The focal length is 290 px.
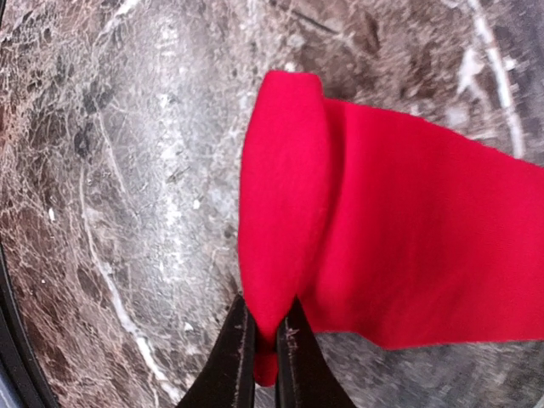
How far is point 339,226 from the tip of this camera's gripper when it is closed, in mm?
32

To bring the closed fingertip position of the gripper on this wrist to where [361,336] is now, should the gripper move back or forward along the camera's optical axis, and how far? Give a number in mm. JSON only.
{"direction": "forward", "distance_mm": 18}

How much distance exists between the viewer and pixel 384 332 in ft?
0.30

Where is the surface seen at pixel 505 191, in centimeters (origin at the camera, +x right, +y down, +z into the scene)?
(8.7, -0.5, 8.0)

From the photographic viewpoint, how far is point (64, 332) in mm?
107

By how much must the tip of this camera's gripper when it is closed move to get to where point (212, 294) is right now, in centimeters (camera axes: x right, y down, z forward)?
(-1.9, 0.2, 1.8)

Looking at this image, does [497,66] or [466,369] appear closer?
[497,66]

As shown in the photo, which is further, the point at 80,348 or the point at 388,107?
the point at 80,348

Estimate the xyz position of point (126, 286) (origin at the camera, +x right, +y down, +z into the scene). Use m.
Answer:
(-0.052, 0.031, 0.100)

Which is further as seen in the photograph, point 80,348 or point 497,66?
point 80,348

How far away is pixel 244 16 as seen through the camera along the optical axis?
8.1 cm

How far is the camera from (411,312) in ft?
0.29

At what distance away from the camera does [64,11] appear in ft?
0.27

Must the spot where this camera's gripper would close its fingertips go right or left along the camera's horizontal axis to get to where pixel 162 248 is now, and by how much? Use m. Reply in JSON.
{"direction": "left", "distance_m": 0.036}

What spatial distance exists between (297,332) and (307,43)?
82 mm

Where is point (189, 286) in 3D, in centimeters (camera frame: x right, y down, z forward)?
(-2.6, 2.9, 9.8)

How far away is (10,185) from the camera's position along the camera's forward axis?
0.314 ft

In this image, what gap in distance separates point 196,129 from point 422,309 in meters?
0.10

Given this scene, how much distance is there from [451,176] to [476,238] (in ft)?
0.08

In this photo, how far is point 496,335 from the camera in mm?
92

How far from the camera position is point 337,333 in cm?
9.9

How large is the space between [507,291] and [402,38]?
10.6cm

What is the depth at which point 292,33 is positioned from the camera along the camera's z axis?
0.08m

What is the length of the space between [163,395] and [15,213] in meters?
0.11

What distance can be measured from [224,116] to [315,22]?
43 millimetres
